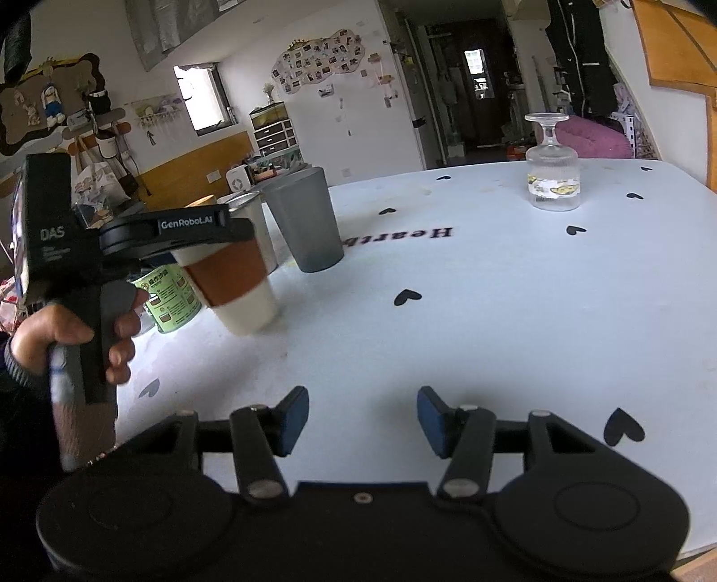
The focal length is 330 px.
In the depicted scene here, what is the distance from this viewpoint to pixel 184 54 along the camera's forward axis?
183.9 centimetres

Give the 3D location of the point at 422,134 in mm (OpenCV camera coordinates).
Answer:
(518, -1611, 2719)

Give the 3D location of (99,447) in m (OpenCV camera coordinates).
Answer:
(-0.170, 0.087, 0.148)

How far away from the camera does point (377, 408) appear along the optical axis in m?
0.206

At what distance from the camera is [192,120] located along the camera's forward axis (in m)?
2.287

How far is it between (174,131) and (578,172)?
2.893 metres

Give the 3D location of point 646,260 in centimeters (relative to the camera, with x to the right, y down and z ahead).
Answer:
(27.2, -5.0, 23.6)

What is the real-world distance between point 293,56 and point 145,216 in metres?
3.191

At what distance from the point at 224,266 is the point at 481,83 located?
4536 mm

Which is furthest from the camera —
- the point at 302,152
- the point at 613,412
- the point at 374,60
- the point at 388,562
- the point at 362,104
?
the point at 302,152

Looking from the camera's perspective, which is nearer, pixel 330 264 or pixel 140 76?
pixel 330 264

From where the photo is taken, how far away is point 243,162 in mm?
2856

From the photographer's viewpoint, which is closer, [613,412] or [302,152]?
[613,412]

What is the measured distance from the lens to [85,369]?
0.479 feet

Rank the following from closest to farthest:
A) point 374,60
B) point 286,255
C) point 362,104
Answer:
1. point 286,255
2. point 374,60
3. point 362,104

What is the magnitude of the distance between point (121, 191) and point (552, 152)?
233.2 centimetres

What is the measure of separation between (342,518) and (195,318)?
1.318 ft

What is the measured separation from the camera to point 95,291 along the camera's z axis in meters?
0.158

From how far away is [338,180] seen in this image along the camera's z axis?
9.964 feet

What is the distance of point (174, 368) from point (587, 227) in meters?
0.482

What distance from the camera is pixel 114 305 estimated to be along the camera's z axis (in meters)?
0.172

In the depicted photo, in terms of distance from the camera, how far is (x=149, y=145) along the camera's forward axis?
1935mm
